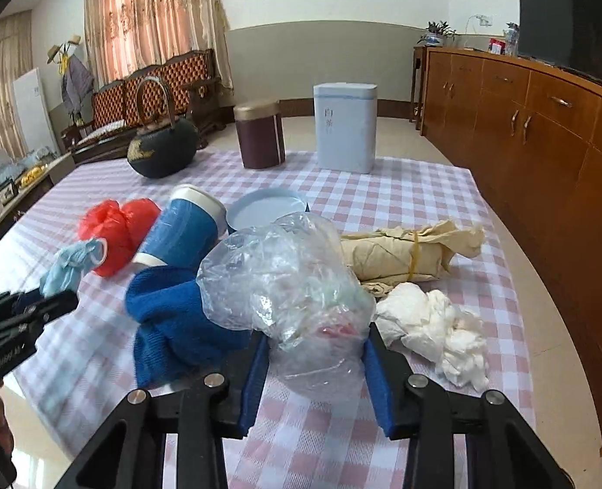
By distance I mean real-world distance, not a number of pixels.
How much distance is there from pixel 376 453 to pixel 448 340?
8.0cm

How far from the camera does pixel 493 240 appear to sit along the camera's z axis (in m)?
0.24

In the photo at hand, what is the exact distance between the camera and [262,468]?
111 millimetres

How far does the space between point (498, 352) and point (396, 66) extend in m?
2.62

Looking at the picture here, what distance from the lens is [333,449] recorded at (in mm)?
118

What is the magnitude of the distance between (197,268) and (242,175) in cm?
22.6

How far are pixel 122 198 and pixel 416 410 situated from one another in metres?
0.51

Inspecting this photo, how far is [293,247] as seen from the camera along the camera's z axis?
0.344ft

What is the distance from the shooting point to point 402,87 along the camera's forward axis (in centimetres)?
209.5

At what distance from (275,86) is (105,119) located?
1.91 meters

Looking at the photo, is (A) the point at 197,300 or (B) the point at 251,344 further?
(A) the point at 197,300

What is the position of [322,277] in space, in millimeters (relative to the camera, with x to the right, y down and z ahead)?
(8, 13, 101)

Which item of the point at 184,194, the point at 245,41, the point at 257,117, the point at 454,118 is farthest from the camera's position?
the point at 245,41

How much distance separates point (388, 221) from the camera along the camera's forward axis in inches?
10.86

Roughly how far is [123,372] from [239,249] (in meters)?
0.16

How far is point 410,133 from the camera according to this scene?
1957 mm

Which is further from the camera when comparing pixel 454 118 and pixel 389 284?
pixel 454 118

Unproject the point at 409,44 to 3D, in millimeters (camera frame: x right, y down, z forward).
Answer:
(953, -1856, 1789)

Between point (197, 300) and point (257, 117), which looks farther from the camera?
point (257, 117)

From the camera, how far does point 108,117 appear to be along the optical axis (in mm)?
2112

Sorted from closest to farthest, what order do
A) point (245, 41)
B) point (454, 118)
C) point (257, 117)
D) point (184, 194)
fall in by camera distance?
point (184, 194)
point (257, 117)
point (454, 118)
point (245, 41)

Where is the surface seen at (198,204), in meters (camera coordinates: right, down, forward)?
(-0.090, -0.035, 0.219)

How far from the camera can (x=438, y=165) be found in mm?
382
